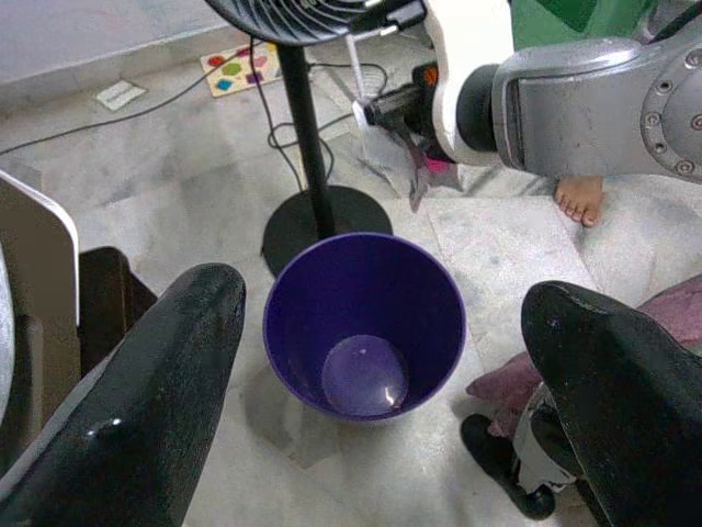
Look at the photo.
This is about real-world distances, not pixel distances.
[request] Checking: how far is the spot at pixel <578, 115> from the spot at pixel <530, 123>?
[reply] Roughly 2.4cm
[request] Does the photo show a purple bin?
[reply] Yes
[request] What's the depth to the spot at pixel <477, 306>?
[reply] Roughly 90.3cm
